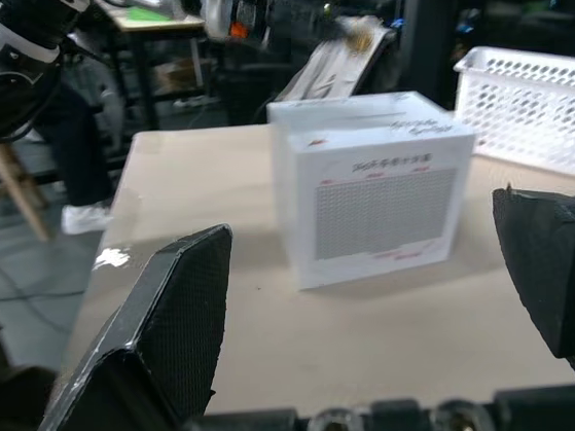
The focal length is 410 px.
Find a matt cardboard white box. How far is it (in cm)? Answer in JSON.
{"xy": [370, 169], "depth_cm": 34.0}
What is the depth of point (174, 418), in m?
0.07
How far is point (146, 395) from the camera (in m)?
0.06
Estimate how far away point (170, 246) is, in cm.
8.0
